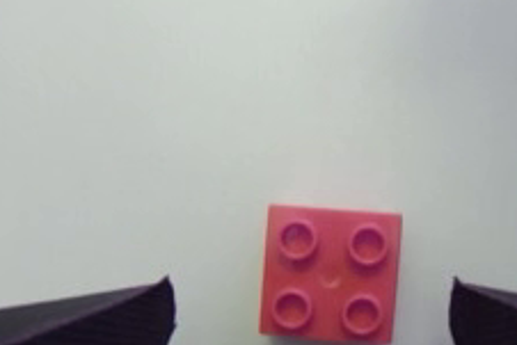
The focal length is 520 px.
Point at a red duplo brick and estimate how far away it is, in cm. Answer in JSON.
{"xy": [332, 273], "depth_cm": 11.7}
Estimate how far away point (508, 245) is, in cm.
13.4
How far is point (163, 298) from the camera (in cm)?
10.1
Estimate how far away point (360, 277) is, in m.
0.117
